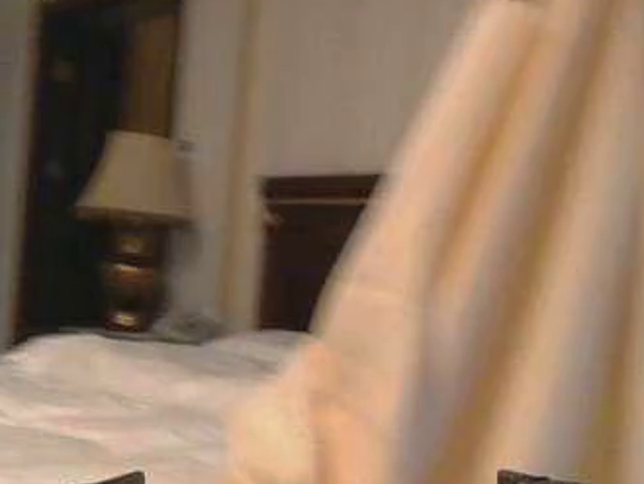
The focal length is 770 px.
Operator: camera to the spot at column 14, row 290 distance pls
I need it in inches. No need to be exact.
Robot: 150 inches.
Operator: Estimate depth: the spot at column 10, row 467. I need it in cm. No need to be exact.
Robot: Somewhere near 86 centimetres.
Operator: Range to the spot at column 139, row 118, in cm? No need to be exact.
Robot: Around 328 centimetres.
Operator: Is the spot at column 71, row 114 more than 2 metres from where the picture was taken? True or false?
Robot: true
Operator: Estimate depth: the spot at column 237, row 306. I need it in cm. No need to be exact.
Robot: 281 centimetres from the camera.
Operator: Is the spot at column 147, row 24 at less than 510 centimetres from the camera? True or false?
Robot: true
